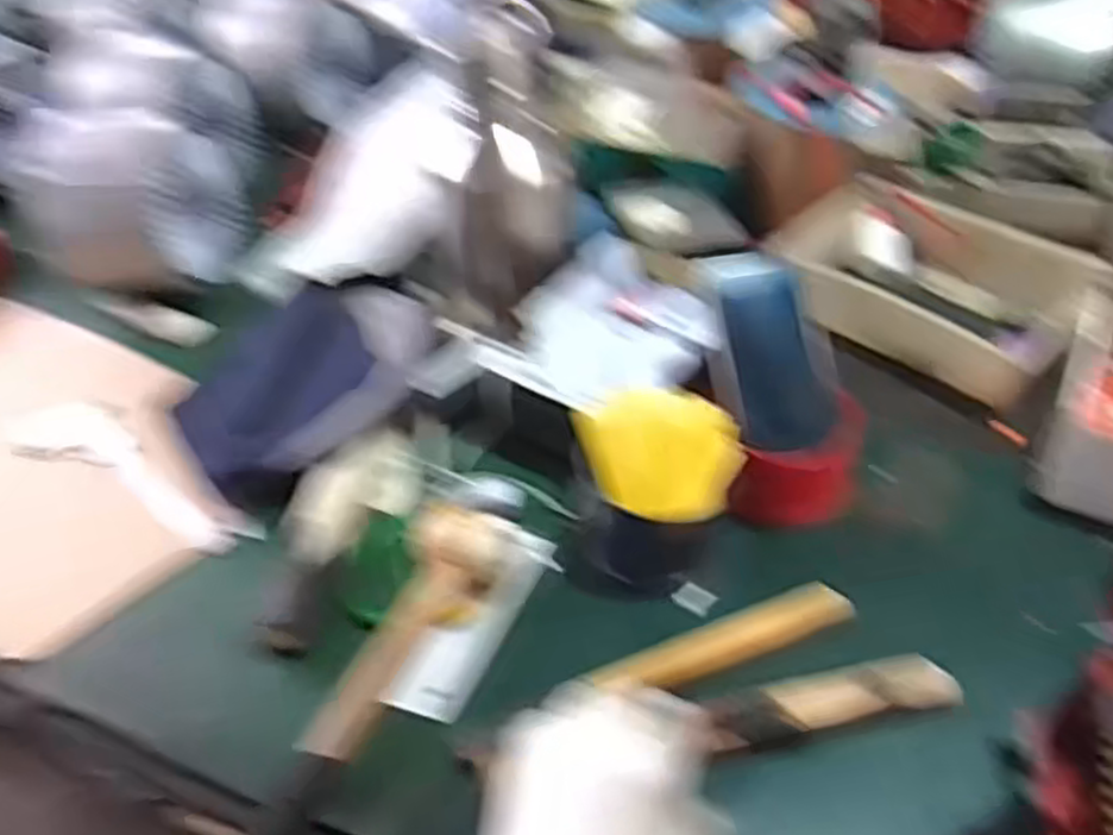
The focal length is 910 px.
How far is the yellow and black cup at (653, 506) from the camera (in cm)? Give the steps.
Opposite edges: (650, 387), (650, 598)
Real span ≈ 14.4 cm
Span in pixels = 598 − 387 = 211 px
Depth = focal length × real span / span in pixels = 910 × 14.4 / 211 = 62.1 cm
